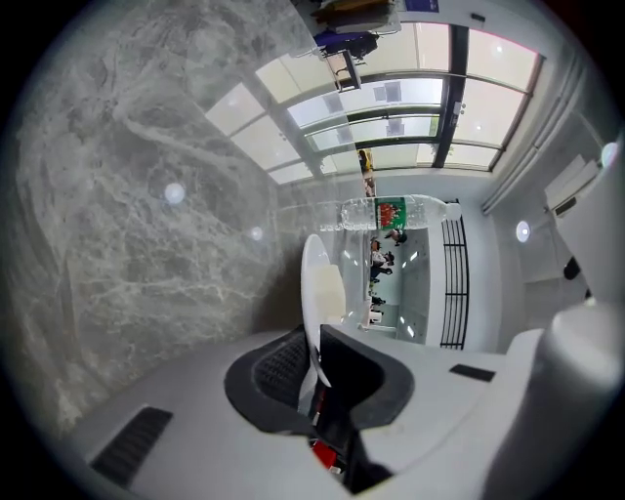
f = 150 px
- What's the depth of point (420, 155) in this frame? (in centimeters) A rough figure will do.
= 315
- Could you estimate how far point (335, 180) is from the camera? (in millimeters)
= 263
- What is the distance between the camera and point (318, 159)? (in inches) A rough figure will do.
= 8
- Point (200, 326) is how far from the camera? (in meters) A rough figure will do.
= 0.06
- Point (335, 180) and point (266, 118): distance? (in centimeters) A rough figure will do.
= 19
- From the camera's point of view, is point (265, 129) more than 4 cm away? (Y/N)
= Y
